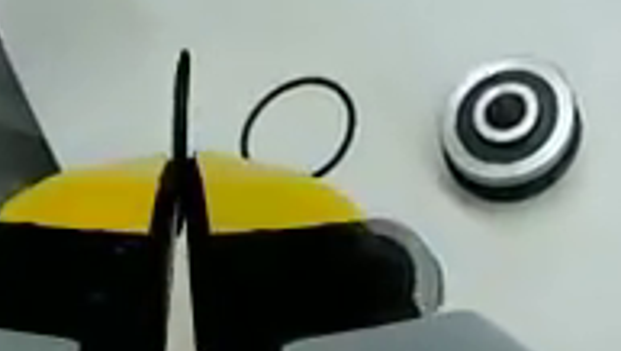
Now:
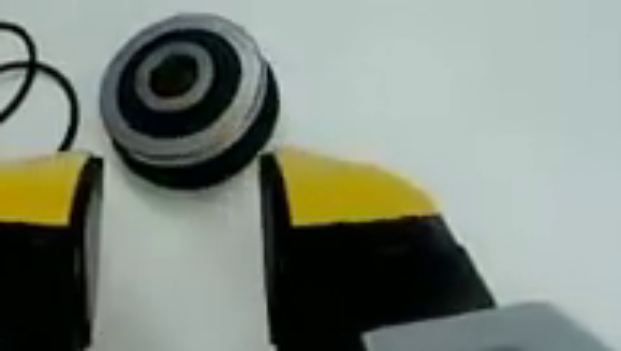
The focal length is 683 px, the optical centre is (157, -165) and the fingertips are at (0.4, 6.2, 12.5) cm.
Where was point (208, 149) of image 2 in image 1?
[537, 170]
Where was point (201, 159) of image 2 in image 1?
[530, 178]
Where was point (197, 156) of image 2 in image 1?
[528, 176]
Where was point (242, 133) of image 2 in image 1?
[559, 157]
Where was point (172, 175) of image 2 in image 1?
[502, 192]
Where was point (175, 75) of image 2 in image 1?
[506, 110]
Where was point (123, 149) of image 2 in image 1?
[458, 171]
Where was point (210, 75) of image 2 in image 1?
[536, 110]
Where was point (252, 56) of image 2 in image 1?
[563, 91]
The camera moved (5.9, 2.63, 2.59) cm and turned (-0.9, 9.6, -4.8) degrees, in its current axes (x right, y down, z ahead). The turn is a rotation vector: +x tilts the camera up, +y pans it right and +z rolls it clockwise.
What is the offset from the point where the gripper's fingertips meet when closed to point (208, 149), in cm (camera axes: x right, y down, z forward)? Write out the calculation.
In image 1: (537, 170)
Lens distortion: too large to triangulate
Depth by eye ≈ 14.2 cm
Right of the camera ≈ 1.2 cm
Down from the camera ≈ 7.1 cm
Offset = (right, down, depth) − fingertips = (1.2, 7.1, 14.2) − (0.4, 6.2, 12.5) = (0.8, 0.9, 1.7) cm
Is that point where the fingertips would close? no
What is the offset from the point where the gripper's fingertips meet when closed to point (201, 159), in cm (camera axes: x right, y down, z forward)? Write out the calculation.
In image 1: (530, 178)
Lens distortion: too large to triangulate
Depth by eye ≈ 14.1 cm
Right of the camera ≈ 1.0 cm
Down from the camera ≈ 7.3 cm
Offset = (right, down, depth) − fingertips = (1.0, 7.3, 14.1) − (0.4, 6.2, 12.5) = (0.6, 1.1, 1.6) cm
Is that point where the fingertips would close? no
